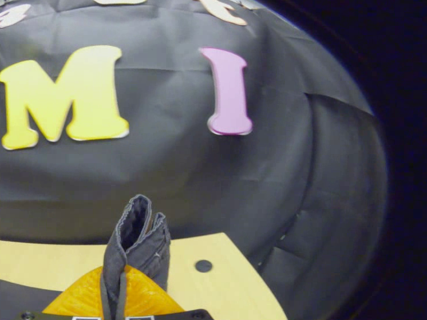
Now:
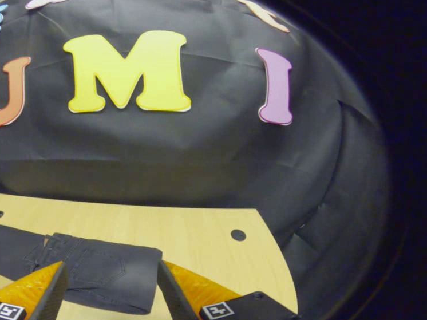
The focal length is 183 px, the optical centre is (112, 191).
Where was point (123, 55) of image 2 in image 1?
[54, 80]
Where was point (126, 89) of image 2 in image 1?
[57, 118]
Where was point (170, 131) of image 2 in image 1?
[107, 161]
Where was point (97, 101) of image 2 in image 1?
[29, 135]
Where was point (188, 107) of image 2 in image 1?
[124, 131]
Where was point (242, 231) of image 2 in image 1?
[208, 261]
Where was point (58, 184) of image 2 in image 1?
[4, 224]
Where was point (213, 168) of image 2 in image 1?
[165, 195]
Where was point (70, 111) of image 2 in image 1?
[5, 149]
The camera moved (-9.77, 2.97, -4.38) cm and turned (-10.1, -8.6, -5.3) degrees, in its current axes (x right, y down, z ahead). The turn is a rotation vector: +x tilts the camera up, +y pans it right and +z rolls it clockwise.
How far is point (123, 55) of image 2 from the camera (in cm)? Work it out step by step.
Match in image 1: (54, 80)
Lens distortion: too large to triangulate
Depth ≈ 38.3 cm
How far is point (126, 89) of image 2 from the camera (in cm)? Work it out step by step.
Match in image 1: (57, 118)
Lens distortion: too large to triangulate
Depth ≈ 44.4 cm
